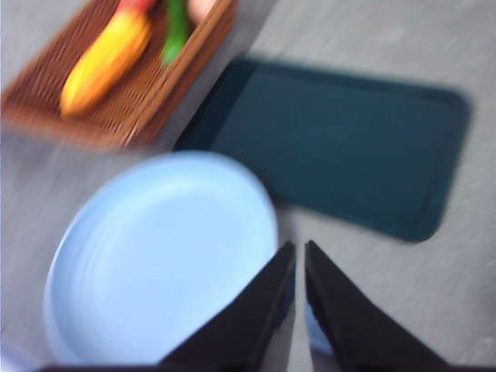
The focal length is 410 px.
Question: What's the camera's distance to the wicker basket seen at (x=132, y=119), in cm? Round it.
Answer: About 38cm

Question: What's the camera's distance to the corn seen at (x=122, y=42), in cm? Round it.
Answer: About 49cm

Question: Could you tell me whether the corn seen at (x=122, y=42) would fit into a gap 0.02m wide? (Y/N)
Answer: N

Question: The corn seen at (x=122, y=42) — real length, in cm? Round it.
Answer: About 16cm

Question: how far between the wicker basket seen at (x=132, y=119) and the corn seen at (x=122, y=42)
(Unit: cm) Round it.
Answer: About 15cm

